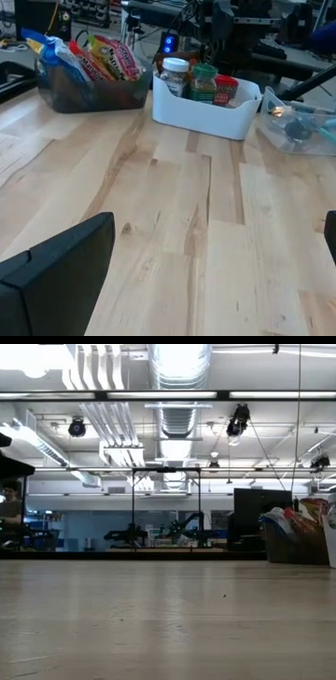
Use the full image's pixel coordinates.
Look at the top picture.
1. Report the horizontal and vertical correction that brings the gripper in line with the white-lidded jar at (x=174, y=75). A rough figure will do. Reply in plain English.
Jog 5 centimeters left and 3 centimeters up.
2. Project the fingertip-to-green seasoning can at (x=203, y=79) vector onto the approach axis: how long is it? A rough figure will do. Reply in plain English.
44 centimeters along the approach axis.
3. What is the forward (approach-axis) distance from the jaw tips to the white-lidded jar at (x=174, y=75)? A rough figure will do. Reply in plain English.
44 centimeters forward.
